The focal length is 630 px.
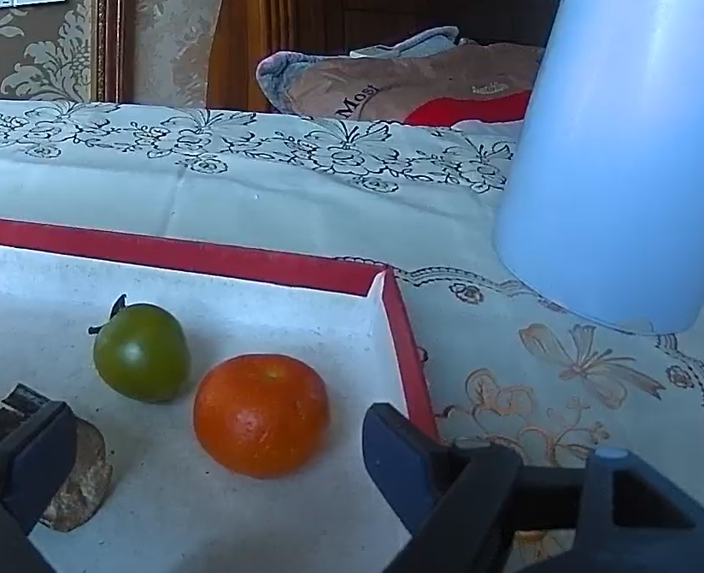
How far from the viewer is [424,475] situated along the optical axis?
106 mm

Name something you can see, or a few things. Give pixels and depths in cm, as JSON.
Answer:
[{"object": "pale blue kettle", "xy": [657, 110], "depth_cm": 29.6}, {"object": "green tomato", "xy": [142, 350], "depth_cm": 20.5}, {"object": "red-rimmed white tray", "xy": [85, 245], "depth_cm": 25.4}, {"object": "orange", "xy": [261, 414], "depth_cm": 18.6}]

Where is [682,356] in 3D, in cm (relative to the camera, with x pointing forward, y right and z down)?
(31.9, 18.5, 3.9)

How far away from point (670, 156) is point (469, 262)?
5.18 inches

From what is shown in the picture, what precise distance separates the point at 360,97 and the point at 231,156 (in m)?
0.59

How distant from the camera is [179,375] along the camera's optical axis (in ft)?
0.69

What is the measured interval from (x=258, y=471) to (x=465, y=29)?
1.71 m

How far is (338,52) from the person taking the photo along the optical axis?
124.3cm

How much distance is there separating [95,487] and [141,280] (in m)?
0.11

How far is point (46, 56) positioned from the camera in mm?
840

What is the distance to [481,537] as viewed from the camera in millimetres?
72

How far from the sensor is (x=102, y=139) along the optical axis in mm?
447

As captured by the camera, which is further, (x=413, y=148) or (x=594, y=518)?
(x=413, y=148)

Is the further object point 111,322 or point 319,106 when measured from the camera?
point 319,106

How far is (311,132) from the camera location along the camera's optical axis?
20.81 inches

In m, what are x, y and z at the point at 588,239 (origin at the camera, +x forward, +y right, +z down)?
(0.331, 0.130, -0.024)

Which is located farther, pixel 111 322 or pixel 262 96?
pixel 262 96

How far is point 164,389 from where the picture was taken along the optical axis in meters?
0.21
